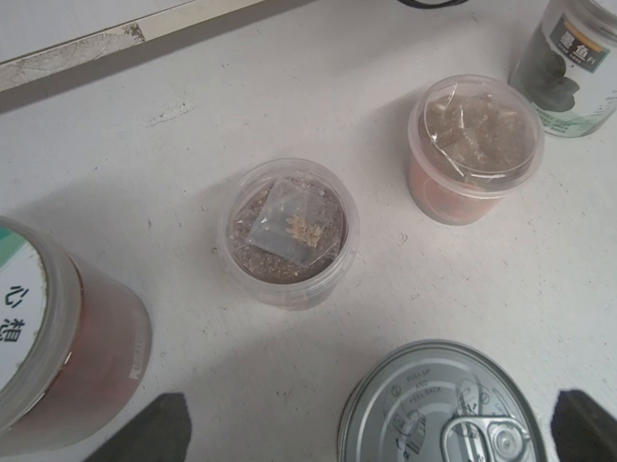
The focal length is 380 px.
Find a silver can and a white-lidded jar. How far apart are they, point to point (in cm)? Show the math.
Silver can: at (436, 427), depth ≈ 14.2 cm
White-lidded jar: at (614, 32), depth ≈ 22.7 cm
Gap in the image plane ≈ 21.0 cm
Depth gap = 22.7 - 14.2 = 8.5 cm
Straight-line distance = √(gap in the image plane² + depth gap²) = √(21.0² + 8.5²) = 22.7 cm
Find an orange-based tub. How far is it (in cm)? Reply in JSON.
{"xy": [474, 150], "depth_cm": 21.8}
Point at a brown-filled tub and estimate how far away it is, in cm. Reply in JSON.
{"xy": [287, 232], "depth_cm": 18.8}
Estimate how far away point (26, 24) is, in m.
0.23
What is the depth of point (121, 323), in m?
0.18
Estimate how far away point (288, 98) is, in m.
0.30
